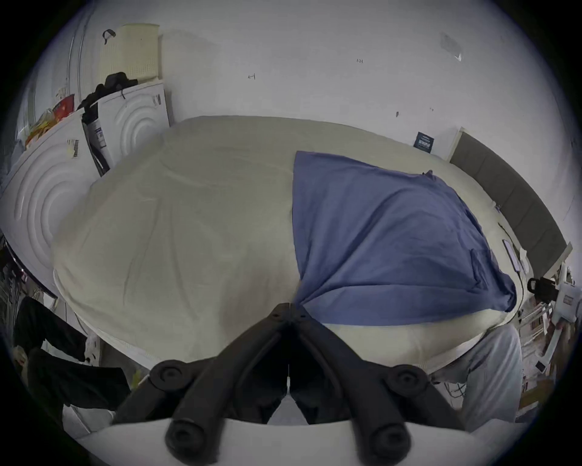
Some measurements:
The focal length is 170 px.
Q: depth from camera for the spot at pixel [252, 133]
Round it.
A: approximately 59 centimeters
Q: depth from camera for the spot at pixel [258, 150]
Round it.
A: approximately 46 centimeters
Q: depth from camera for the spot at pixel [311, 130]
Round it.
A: approximately 69 centimeters
